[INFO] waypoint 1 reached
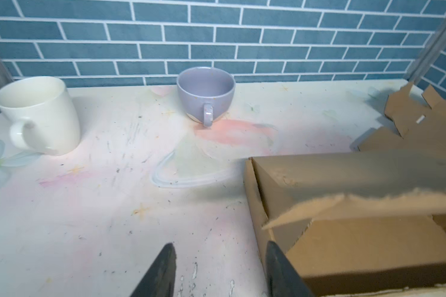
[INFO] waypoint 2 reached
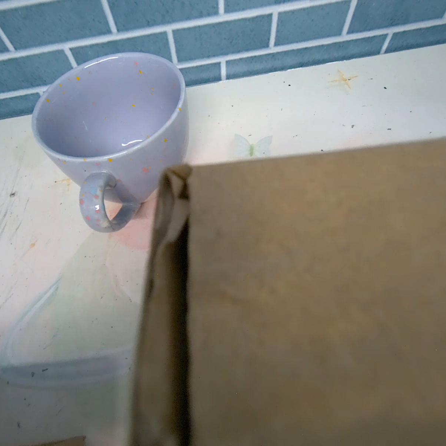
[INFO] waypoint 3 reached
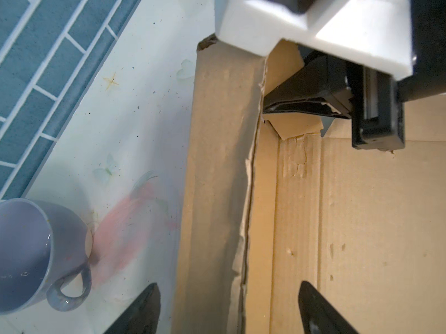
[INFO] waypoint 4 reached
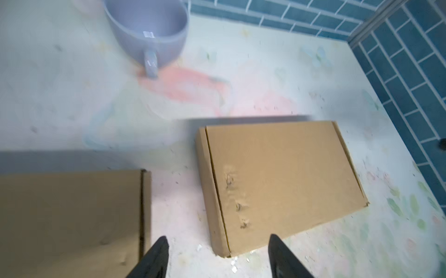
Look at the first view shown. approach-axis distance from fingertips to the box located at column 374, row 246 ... 11.8 centimetres
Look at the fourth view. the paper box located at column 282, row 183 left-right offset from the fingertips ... 10.2 centimetres right
